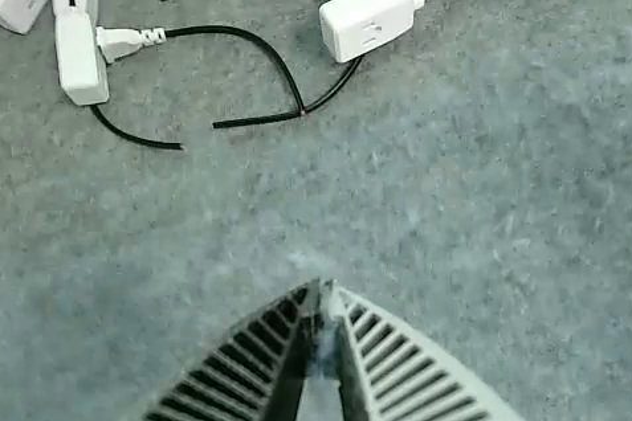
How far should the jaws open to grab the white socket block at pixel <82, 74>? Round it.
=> 2 centimeters
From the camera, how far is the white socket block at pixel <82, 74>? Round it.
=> 34 centimeters
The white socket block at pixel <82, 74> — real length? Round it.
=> 6 centimeters
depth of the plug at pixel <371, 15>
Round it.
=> 31 centimeters
